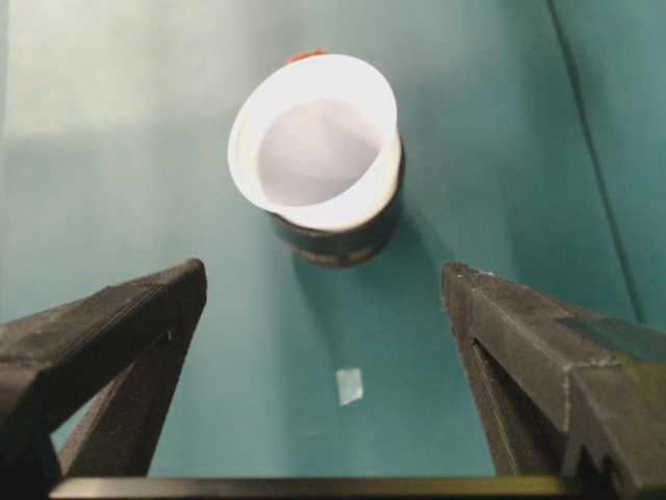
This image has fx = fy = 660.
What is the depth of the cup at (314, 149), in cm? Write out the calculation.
True size ≈ 10.2 cm
Endpoints: (301, 59), (331, 265)
Apparent size = sqrt((331 - 301)^2 + (265 - 59)^2) = 208 px
Depth = focal length * true size / apparent size = 660 * 10.2 / 208 = 32.4 cm
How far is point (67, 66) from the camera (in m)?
0.401
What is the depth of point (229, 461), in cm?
32.7
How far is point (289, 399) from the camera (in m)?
0.333
